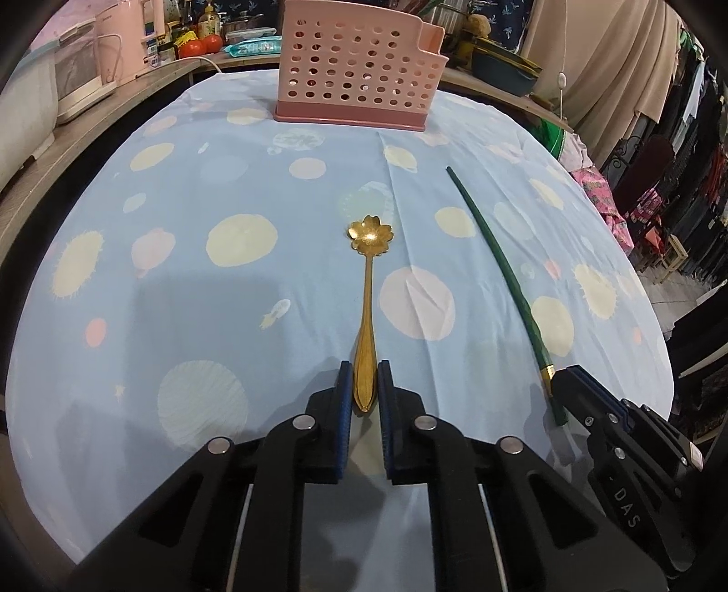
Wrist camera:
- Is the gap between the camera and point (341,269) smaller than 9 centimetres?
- No.
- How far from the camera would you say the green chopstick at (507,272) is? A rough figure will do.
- 18 centimetres.
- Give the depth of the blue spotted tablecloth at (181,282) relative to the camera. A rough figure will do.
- 14 centimetres.
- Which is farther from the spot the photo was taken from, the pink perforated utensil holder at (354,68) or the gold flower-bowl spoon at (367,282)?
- The pink perforated utensil holder.
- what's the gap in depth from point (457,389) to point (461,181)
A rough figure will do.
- 10 centimetres.
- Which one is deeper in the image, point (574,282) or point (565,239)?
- Point (565,239).
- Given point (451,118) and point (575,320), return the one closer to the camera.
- Point (575,320).
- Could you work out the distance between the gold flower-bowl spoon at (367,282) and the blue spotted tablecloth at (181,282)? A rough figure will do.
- 11 centimetres.
